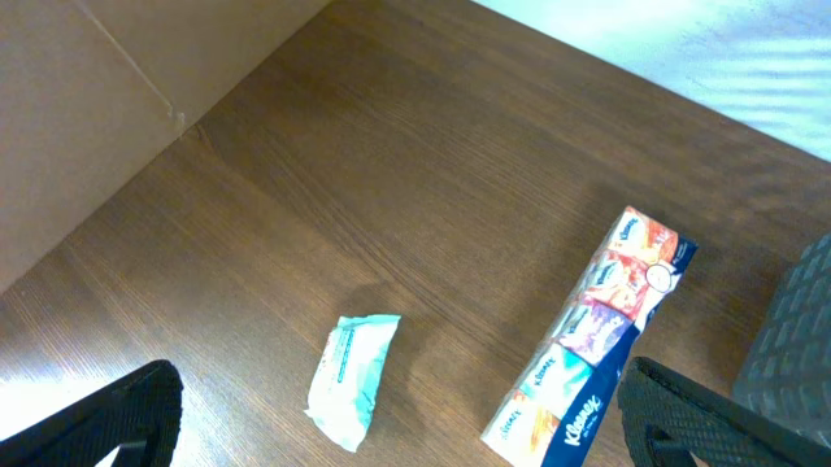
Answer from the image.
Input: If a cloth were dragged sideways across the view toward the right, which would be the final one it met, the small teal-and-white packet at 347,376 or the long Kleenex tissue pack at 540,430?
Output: The long Kleenex tissue pack
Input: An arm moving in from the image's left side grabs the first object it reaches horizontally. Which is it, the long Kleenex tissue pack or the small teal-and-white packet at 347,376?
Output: The small teal-and-white packet
